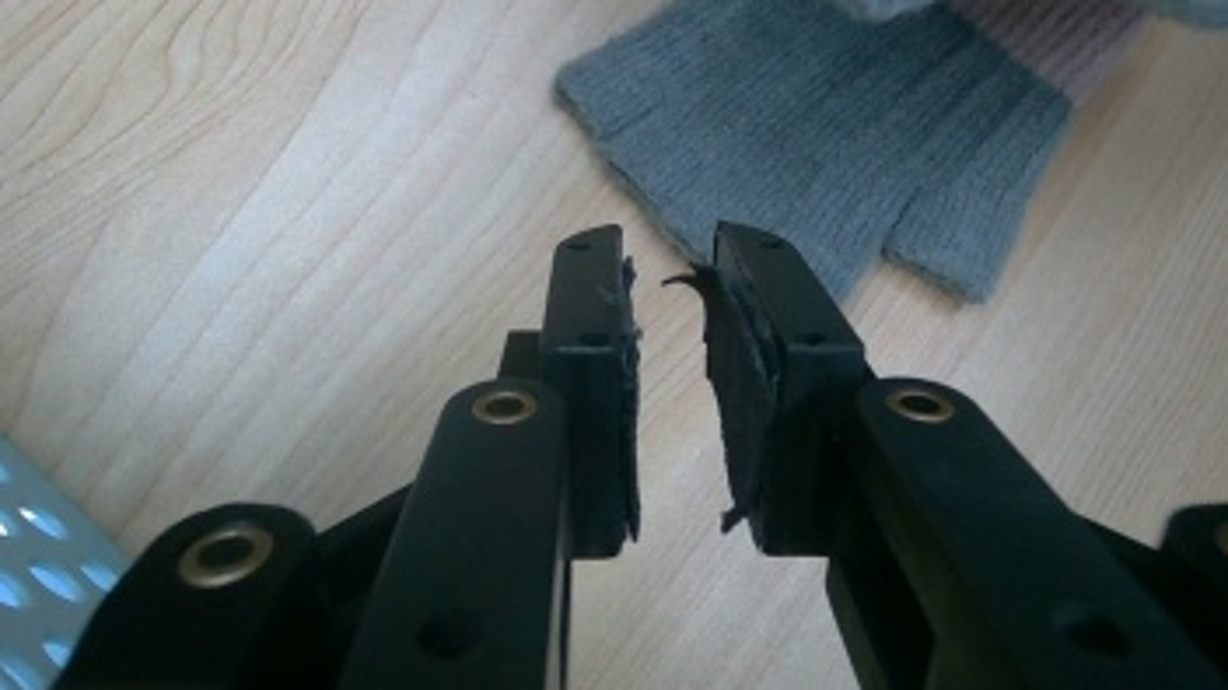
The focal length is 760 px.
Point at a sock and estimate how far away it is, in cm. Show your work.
Location: (813, 124)
Endpoints: (556, 90), (1054, 141)
Span in pixels = √((1054 − 556)² + (141 − 90)²) = 501 px
Physical span ≈ 13.8 cm
Depth = focal length × physical span / span in pixels = 760 × 13.8 / 501 = 20.9 cm
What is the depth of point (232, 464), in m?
0.16
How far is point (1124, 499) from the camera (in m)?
0.18
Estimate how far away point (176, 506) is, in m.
0.16
